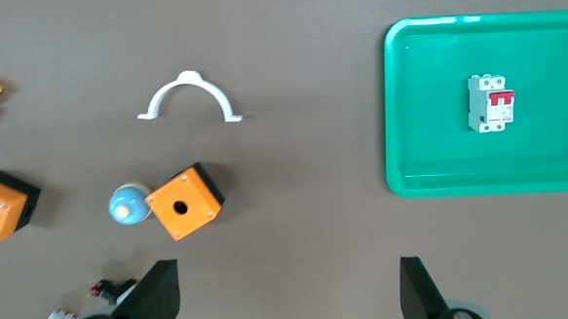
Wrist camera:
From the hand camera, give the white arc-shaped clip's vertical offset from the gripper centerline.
up: 8.7 cm
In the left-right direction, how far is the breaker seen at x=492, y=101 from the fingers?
right: 25.1 cm
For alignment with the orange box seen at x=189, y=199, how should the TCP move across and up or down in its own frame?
left: 16.2 cm, down: 8.5 cm
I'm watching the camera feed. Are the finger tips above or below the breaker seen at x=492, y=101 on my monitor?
below
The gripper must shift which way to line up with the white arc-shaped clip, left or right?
left
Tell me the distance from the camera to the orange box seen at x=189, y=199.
about 53.3 cm
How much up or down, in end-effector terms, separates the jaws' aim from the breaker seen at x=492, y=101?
up: 5.5 cm
